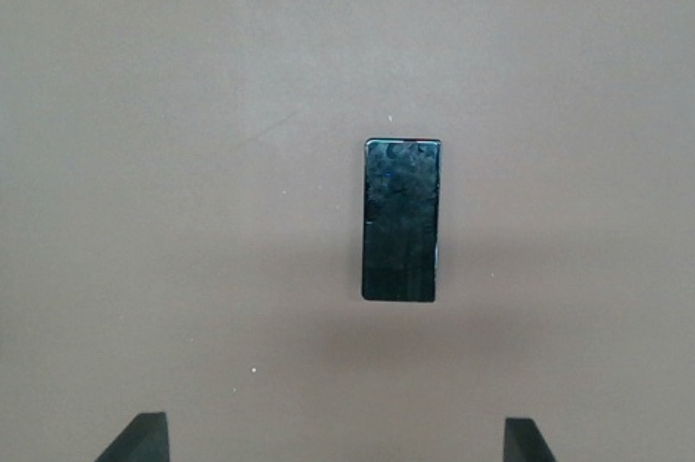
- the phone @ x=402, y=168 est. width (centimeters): 6.8
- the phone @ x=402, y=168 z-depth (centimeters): 53.7
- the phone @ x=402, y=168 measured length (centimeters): 15.5
